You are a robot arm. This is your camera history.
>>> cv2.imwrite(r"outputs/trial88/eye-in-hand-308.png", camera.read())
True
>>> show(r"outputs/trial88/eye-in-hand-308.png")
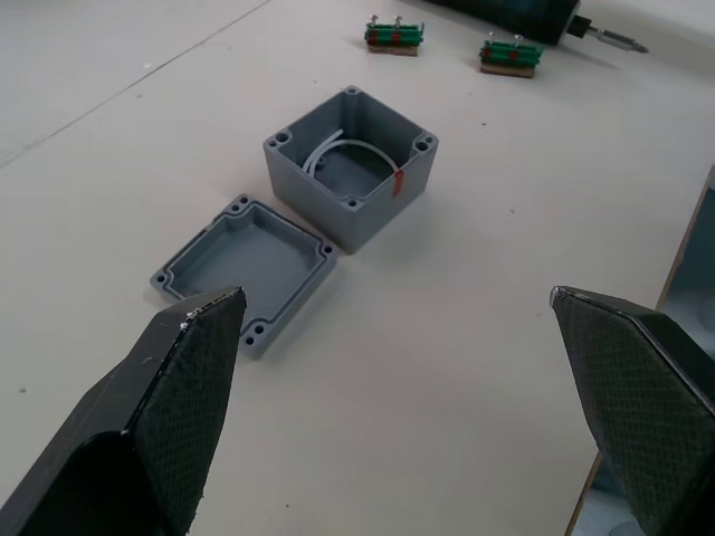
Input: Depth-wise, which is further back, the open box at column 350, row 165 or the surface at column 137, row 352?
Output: open box at column 350, row 165
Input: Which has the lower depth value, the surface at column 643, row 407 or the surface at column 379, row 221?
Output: surface at column 643, row 407
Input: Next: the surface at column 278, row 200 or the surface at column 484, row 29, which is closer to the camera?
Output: surface at column 278, row 200
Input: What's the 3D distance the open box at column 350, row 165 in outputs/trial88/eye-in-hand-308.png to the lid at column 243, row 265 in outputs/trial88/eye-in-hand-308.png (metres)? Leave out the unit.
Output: 0.099
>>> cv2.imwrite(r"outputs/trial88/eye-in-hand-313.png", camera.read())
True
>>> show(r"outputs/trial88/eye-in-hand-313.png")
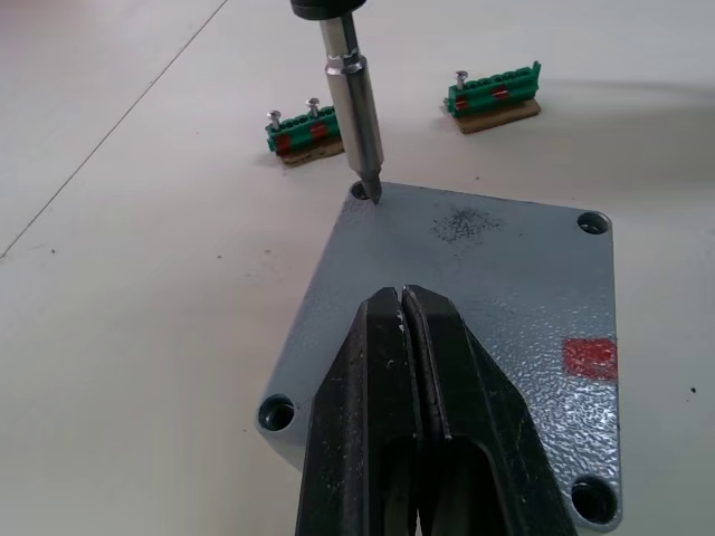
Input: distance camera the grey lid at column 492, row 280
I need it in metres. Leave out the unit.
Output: 0.104
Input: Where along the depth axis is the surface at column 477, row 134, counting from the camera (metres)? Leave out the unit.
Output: 0.222
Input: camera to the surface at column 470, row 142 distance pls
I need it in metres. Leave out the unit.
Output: 0.220
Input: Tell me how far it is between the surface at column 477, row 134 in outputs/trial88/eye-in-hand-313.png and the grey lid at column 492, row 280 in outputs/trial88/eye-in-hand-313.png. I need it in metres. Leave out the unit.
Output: 0.140
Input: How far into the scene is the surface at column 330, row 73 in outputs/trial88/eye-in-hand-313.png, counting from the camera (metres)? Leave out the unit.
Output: 0.092
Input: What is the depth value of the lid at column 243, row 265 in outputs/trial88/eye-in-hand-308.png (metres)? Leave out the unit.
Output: 0.259
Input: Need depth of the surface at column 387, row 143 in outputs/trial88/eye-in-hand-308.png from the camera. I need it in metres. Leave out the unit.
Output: 0.288
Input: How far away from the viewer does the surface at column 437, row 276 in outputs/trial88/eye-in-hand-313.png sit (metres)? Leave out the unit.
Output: 0.107
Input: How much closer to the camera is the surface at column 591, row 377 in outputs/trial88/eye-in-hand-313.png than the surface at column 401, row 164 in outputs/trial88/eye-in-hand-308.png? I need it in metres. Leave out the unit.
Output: 0.199
